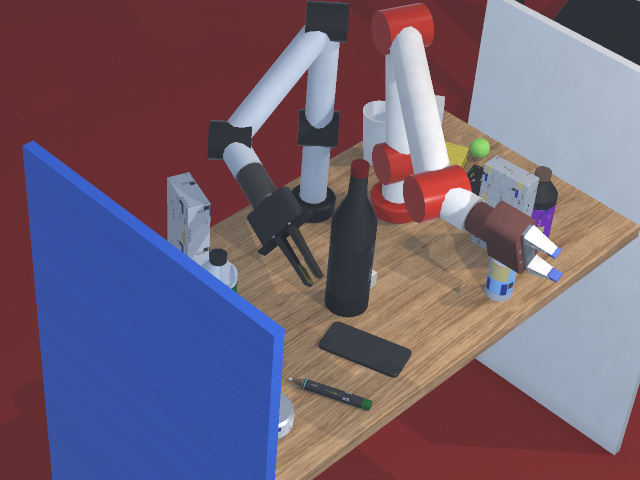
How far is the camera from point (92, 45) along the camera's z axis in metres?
4.425

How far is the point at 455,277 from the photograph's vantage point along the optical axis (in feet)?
8.392

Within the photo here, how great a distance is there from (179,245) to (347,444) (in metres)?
0.475

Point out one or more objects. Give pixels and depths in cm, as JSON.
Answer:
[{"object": "ball", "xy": [479, 148], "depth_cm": 280.2}, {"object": "box", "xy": [188, 217], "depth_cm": 238.9}]

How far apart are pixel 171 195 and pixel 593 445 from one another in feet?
4.436

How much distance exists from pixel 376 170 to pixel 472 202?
43.4cm

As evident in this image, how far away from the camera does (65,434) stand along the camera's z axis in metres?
2.540

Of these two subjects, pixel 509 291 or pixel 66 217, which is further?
pixel 509 291

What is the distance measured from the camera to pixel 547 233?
262.1 centimetres

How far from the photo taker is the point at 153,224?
3.802m

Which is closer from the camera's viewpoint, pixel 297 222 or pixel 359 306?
pixel 297 222

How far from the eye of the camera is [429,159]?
2.282 meters

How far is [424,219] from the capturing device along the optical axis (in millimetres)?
2248

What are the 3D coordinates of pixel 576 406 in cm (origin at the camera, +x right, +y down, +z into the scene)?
(59.0, 38.3, 330.9)

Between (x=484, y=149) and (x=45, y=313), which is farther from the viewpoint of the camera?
(x=484, y=149)

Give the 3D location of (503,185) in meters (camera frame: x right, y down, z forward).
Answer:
(0.321, -0.095, 2.513)

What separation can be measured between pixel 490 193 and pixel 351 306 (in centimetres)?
33.0

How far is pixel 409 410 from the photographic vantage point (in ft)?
11.005
